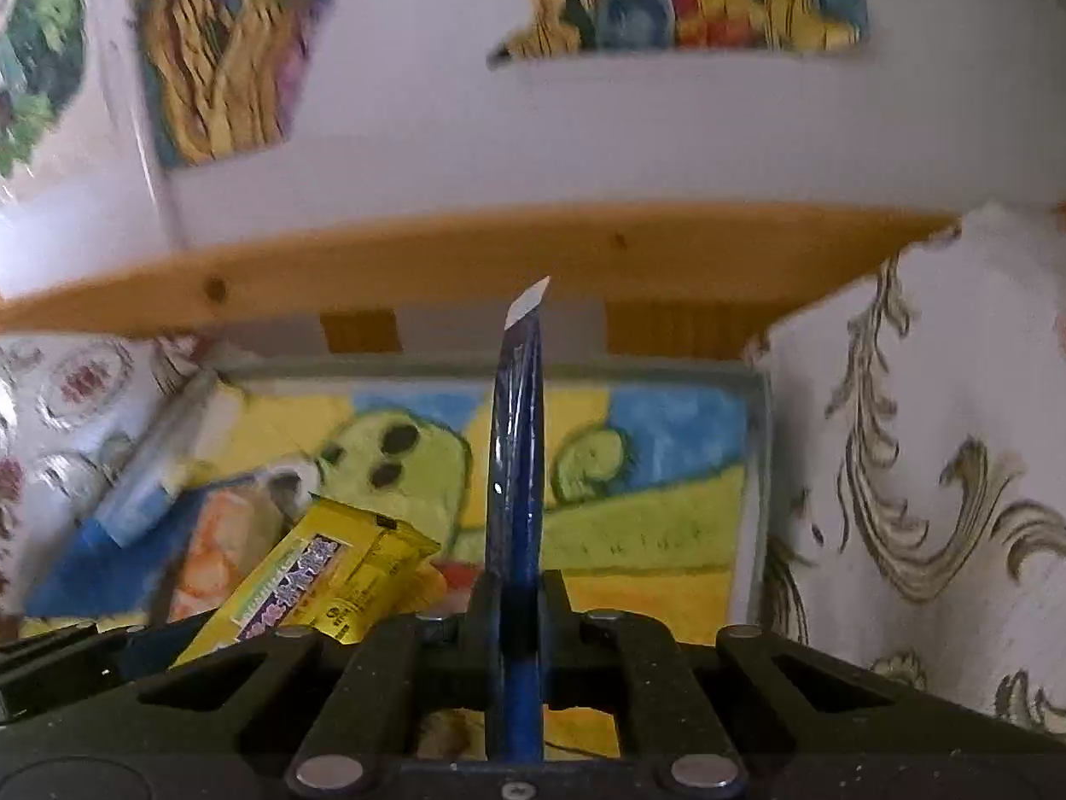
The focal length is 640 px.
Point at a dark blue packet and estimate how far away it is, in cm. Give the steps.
Position in the image: (513, 525)
Endpoints: (488, 519), (541, 520)
Size in the image = √((541 − 488)² + (520 − 519)²) = 53 px
Actual size ≈ 1.3 cm
Distance from the camera = focal length × actual size / size in the image = 640 × 1.3 / 53 = 15.7 cm
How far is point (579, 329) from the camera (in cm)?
38.3
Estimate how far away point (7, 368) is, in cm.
36.2
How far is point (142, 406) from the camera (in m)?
0.396
